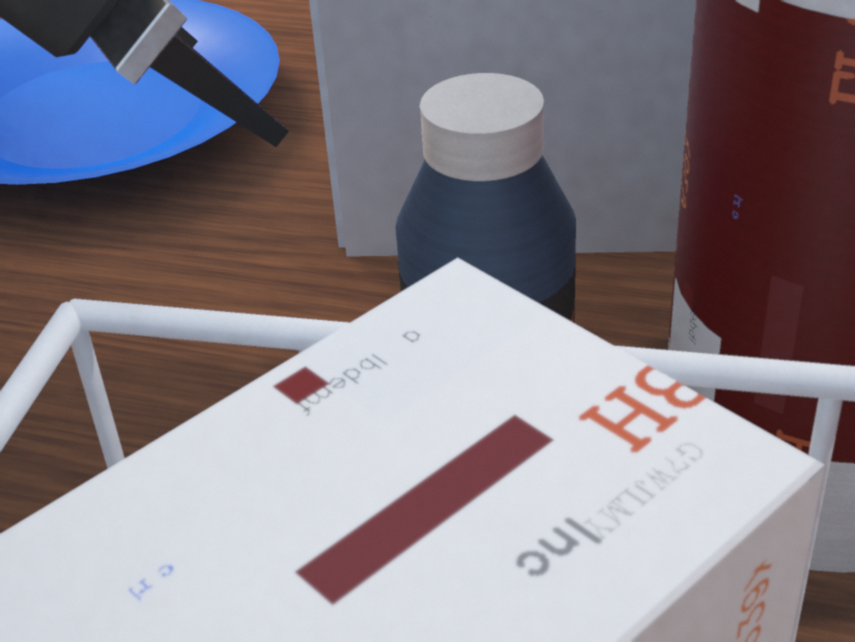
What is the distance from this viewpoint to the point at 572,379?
17.0 cm

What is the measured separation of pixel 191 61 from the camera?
29.7 cm

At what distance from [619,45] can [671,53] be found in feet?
0.055

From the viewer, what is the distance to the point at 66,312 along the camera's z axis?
238 millimetres

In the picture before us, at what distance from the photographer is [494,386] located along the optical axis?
17.0 centimetres

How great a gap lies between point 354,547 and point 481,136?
16.5 centimetres

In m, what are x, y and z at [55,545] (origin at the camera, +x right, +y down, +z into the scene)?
(-0.044, 0.027, 0.152)

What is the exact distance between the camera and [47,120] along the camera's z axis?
0.545 m

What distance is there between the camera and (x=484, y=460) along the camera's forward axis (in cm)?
15.9

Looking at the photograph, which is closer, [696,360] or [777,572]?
[777,572]

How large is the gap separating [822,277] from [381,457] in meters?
0.155

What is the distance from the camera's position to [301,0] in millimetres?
637

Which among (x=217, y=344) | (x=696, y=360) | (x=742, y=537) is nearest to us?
(x=742, y=537)

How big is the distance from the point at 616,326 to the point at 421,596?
0.286 meters

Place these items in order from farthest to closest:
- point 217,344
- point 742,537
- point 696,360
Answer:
point 217,344
point 696,360
point 742,537

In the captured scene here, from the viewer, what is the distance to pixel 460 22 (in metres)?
0.402

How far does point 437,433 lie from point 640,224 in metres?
0.295

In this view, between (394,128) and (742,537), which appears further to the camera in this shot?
(394,128)

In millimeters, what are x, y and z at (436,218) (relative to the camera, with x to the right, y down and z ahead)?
(2, -25, 313)

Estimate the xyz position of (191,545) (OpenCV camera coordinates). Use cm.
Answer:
(-2.8, 2.7, 15.1)

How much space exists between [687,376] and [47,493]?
0.225 meters

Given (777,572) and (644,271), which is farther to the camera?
(644,271)

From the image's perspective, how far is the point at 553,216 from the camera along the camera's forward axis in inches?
12.45
